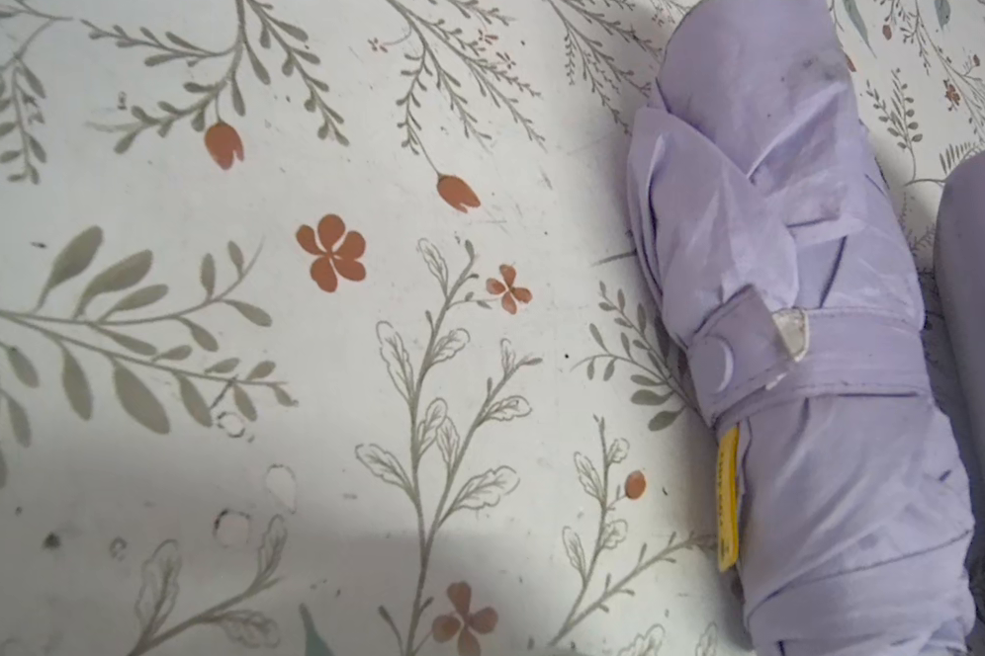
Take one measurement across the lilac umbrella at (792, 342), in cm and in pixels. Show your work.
Physical span ≈ 5.5 cm
Edge pixels: (692, 372), (921, 304)
Span in pixels = √((921 − 692)² + (372 − 304)²) = 239 px
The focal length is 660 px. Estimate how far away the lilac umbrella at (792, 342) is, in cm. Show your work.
Distance = focal length × physical span ÷ span in pixels = 660 × 5.5 ÷ 239 = 15.2 cm
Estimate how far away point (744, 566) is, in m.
0.159
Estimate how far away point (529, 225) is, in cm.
16.8
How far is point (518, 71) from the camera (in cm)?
18.2
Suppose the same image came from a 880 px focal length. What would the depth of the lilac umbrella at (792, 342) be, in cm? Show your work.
Distance = focal length × physical span ÷ span in pixels = 880 × 5.5 ÷ 239 = 20.3 cm
